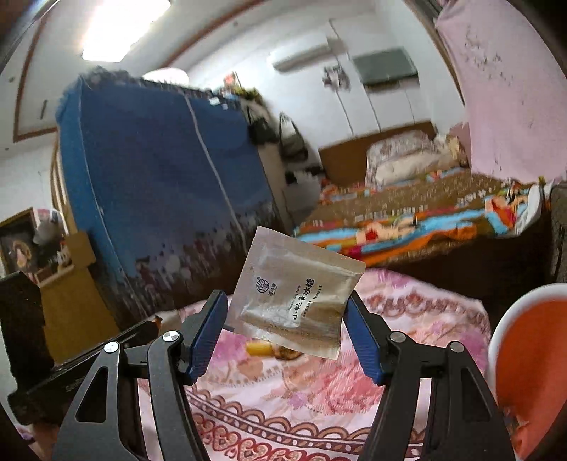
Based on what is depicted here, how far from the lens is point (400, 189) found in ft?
4.58

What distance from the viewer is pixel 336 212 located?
137.7cm

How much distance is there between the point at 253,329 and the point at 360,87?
276.2 cm

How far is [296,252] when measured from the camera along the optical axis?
11.7cm

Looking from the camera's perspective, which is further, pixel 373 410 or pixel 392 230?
pixel 392 230

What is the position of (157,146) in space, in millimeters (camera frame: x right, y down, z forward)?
(-638, -463, 924)

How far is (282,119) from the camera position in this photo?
2.45 metres

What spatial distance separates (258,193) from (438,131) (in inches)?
83.67

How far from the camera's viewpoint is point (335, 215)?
1.30 metres

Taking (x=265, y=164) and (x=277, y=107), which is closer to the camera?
(x=265, y=164)

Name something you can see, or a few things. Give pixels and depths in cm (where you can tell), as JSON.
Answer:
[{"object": "bin", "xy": [532, 358]}, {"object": "beige printed sachet", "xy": [296, 296], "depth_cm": 11.1}, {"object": "yellow scrap", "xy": [260, 349], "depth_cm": 22.3}]

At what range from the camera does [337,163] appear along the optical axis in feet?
7.66

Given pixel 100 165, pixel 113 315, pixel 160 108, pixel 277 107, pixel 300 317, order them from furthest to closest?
pixel 277 107 → pixel 160 108 → pixel 113 315 → pixel 100 165 → pixel 300 317

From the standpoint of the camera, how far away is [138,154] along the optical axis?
2.695 feet

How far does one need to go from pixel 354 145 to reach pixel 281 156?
88.9cm

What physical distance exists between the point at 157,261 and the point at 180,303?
217 mm

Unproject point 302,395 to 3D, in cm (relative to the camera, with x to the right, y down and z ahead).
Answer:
(1.8, 13.9, 15.5)

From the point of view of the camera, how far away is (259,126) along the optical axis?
186.2cm
